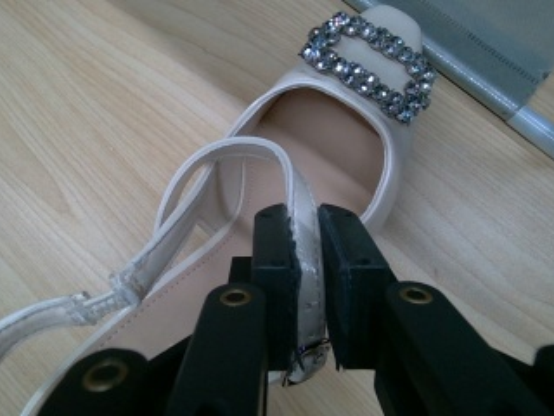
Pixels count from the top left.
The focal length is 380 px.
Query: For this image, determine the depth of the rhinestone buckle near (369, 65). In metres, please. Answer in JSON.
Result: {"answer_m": 0.154}
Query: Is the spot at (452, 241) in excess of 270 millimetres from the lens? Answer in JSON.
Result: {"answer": false}
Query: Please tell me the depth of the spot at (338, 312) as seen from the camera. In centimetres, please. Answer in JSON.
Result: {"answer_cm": 7.8}
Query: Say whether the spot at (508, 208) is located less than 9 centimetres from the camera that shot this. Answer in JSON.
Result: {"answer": false}
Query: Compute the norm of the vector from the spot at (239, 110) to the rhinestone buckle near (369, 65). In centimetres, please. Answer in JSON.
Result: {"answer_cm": 7.3}
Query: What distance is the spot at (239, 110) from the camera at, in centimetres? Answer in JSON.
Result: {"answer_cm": 19.9}
